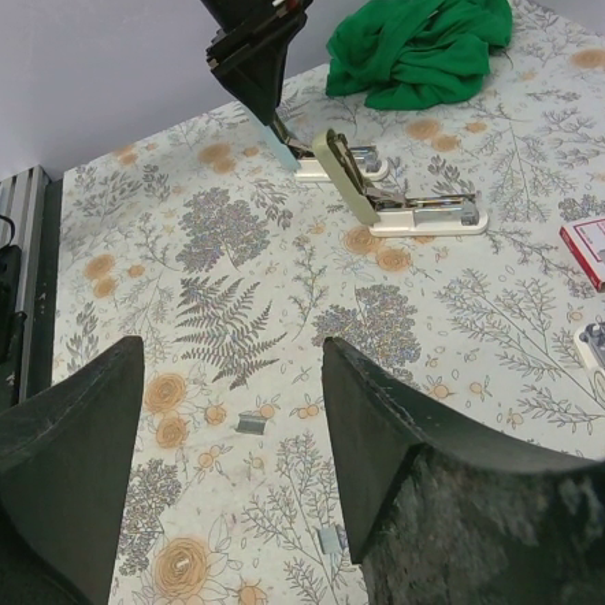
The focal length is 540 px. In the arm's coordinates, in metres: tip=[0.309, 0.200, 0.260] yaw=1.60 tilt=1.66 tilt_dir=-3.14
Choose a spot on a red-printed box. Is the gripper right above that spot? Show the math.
Red-printed box: pixel (602, 248)
Spot straight below the gripper: (363, 598)
Offset right in the image ≈ 0.226 m
Offset up in the image ≈ 0.222 m
Image right, in the arm's axes = (cos(yaw), sin(yaw)) = (cos(1.60), sin(1.60)) = (-0.029, 1.000)
Image up, in the arm's axes = (-sin(yaw), cos(yaw)) = (-1.000, -0.029)
Move = offset right · image right + offset up · image up = 0.226 · (-0.029, 1.000) + 0.222 · (-1.000, -0.029) = (-0.229, 0.220) m
Target = tip + move = (0.309, 0.200) + (-0.229, 0.220) = (0.080, 0.420) m
Length of the move = √((-0.229)² + 0.220²) = 0.318 m
Lined up (within 0.02 m)? 0.318 ≥ 0.02, so no
